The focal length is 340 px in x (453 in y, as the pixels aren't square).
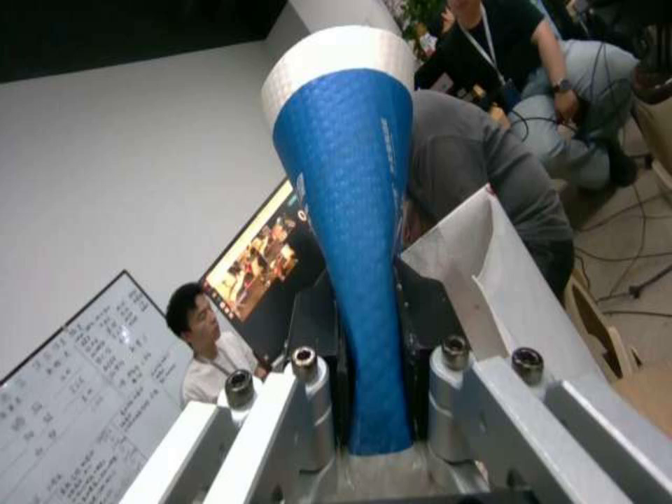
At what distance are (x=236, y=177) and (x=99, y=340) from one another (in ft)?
6.282

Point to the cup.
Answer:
[350,209]

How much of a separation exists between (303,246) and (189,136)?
108.37 inches

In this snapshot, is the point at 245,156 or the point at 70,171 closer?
the point at 70,171

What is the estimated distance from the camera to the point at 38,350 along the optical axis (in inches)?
77.77

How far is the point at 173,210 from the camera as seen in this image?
3066 millimetres

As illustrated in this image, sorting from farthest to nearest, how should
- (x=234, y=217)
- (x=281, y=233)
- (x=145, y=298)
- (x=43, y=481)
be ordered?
(x=234, y=217) → (x=145, y=298) → (x=43, y=481) → (x=281, y=233)

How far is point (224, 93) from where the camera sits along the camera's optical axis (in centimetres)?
416.5

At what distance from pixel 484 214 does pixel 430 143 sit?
638 millimetres

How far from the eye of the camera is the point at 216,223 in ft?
10.898

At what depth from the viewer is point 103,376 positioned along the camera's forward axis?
2137mm

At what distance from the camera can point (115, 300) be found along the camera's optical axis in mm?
2380

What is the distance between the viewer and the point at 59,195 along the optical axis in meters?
2.501

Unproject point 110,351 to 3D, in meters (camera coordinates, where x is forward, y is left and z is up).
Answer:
(2.226, 1.474, -0.474)

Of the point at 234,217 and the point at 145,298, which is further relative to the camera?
the point at 234,217

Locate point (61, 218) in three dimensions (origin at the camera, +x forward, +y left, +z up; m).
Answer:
(2.445, 1.976, 0.199)

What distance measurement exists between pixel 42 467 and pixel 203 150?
2.458 meters

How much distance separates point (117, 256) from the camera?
259.0 cm
